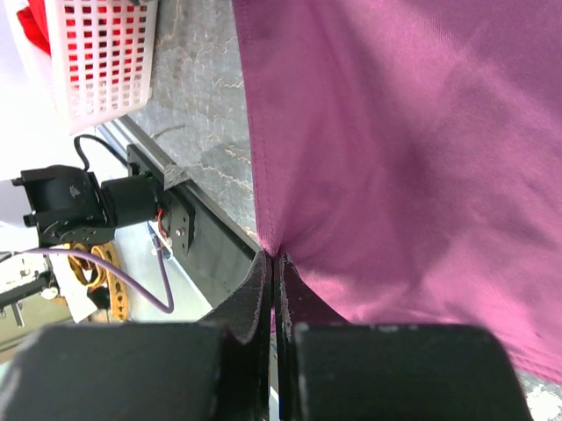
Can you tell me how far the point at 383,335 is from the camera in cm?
3.3

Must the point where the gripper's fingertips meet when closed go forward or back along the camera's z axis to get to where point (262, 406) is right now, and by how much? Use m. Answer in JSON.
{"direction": "back", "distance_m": 0.079}

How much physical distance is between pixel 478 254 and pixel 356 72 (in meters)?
0.106

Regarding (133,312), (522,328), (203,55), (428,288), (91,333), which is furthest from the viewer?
(133,312)

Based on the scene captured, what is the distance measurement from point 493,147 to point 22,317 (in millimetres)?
6165

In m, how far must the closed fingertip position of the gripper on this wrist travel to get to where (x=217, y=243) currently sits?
0.231

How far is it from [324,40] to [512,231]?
12.8 centimetres

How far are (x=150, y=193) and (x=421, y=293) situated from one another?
0.358m

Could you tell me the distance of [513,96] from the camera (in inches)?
5.07

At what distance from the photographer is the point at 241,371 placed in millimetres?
48

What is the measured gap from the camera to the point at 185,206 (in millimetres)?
399

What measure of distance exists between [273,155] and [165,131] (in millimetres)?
301

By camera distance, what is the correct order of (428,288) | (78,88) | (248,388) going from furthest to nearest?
(78,88), (428,288), (248,388)

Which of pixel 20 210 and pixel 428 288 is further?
pixel 20 210

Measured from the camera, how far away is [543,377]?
150mm

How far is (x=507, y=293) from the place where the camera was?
146mm

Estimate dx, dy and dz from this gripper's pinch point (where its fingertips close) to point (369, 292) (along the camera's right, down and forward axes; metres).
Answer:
(0.050, 0.022, 0.032)

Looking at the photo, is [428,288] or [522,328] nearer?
[522,328]

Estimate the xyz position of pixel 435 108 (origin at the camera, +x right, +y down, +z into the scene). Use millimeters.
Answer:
(70, -46, 153)

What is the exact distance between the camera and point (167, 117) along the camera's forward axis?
1.308 feet

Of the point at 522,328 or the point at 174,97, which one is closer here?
the point at 522,328

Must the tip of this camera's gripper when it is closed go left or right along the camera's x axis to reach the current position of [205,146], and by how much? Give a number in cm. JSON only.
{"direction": "left", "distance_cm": 7.2}

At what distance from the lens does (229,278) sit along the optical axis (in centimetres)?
36.5

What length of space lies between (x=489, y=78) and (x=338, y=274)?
0.107m

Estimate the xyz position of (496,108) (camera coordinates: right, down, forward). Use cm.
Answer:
(8.6, -4.1, 13.4)

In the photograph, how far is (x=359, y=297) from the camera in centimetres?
18.3

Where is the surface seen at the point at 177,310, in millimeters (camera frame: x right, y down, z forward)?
(-156, 152, 525)
